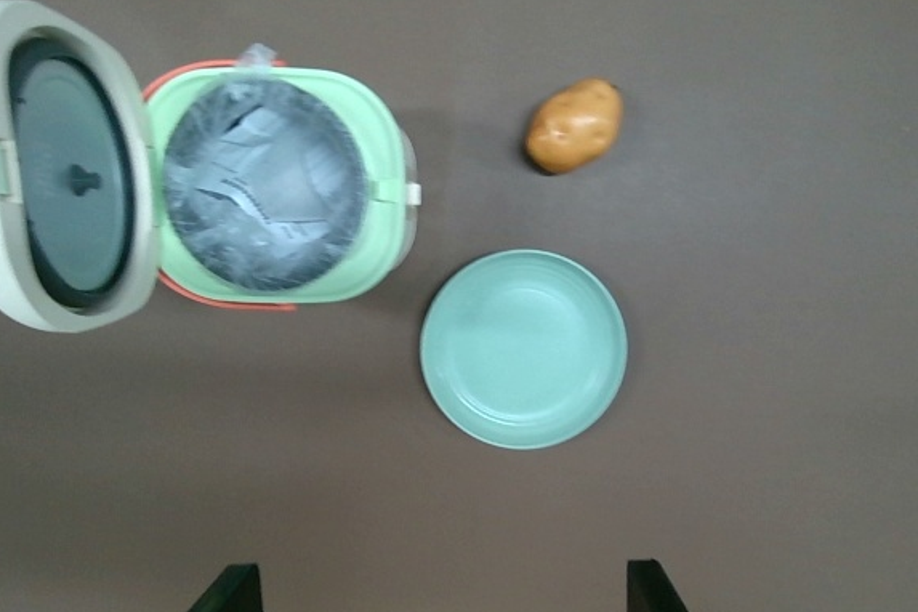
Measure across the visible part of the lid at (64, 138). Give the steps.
Real span ≈ 17.2 cm
Edge pixels: (64, 16), (64, 330)
Apparent span = 330 − 16 = 314 px
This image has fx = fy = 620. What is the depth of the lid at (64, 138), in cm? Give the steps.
Depth = focal length × real span ÷ apparent span = 620 × 17.2 ÷ 314 = 34.0 cm
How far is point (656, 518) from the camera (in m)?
0.653
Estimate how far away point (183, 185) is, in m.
0.417
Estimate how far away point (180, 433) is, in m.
0.635
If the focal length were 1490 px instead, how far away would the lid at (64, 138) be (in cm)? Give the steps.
Depth = focal length × real span ÷ apparent span = 1490 × 17.2 ÷ 314 = 81.6 cm
